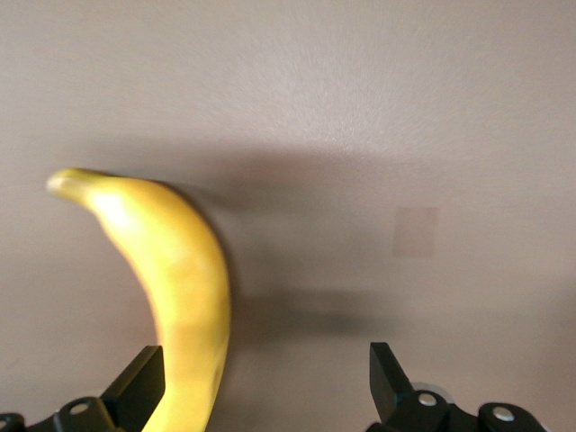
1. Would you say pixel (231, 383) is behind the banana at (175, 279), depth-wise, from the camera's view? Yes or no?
yes
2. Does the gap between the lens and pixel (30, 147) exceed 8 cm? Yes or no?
yes
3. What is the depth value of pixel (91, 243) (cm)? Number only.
20
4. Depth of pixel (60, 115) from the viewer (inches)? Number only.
7
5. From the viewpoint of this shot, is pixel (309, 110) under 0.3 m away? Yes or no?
yes
